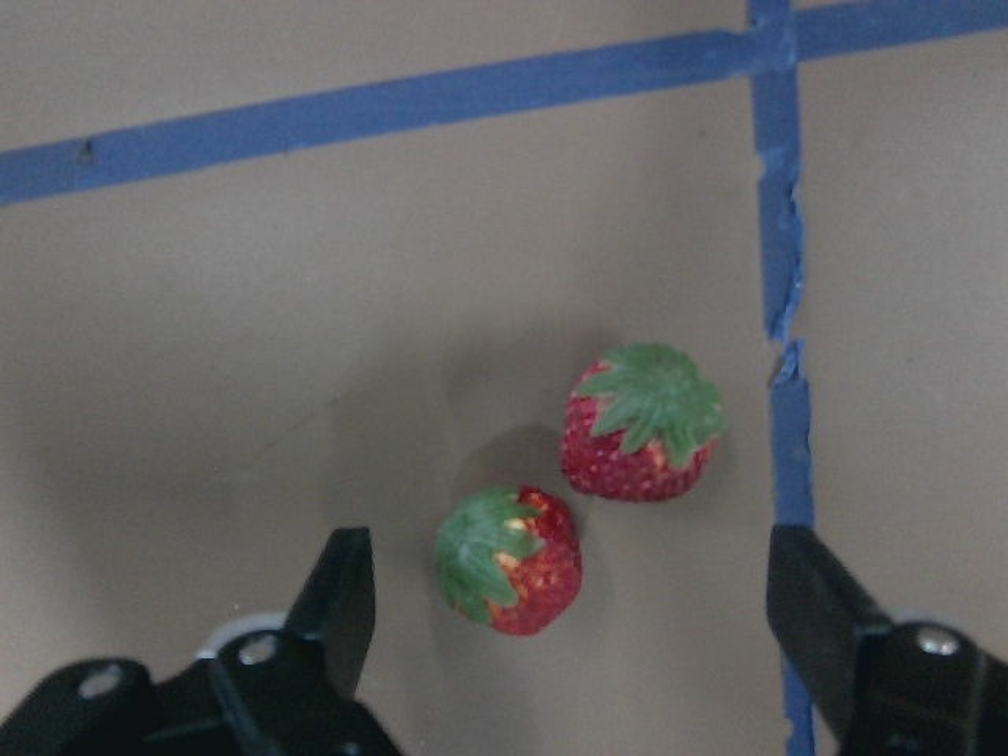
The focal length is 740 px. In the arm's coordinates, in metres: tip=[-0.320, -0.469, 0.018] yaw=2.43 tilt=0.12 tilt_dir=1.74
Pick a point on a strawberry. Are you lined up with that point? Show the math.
Strawberry: pixel (509, 552)
Spot straight below the gripper: (569, 554)
Gap right in the image ≈ -0.014 m
Gap up in the image ≈ 0.007 m
Image right, in the arm's axes = (cos(yaw), sin(yaw)) = (cos(2.43), sin(2.43)) = (-0.757, 0.653)
Image up, in the arm's axes = (-sin(yaw), cos(yaw)) = (-0.653, -0.757)
Move = gap right × image right + gap up × image up = -0.014 × (-0.757, 0.653) + 0.007 × (-0.653, -0.757) = (0.006, -0.014) m
Target = tip + move = (-0.320, -0.469) + (0.006, -0.014) = (-0.314, -0.483) m
Length of the move = √(0.006² + (-0.014)²) = 0.015 m
Lined up (within 0.02 m)? 0.015 < 0.02, so yes
